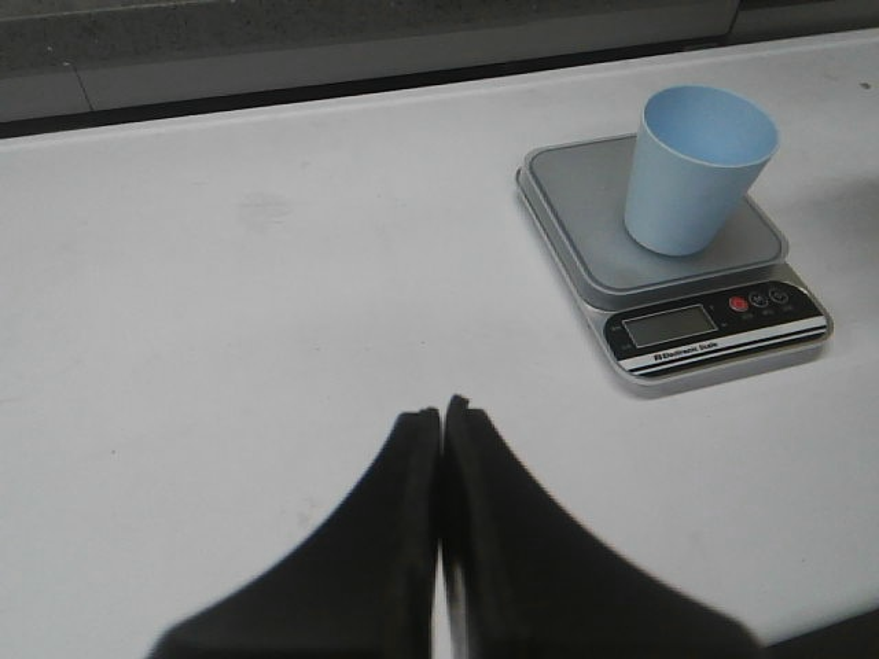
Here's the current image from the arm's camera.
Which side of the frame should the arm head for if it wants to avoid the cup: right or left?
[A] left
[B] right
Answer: A
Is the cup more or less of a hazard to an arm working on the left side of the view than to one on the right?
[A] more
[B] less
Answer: B
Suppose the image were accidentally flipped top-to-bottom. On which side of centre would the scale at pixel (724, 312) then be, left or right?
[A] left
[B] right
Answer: B
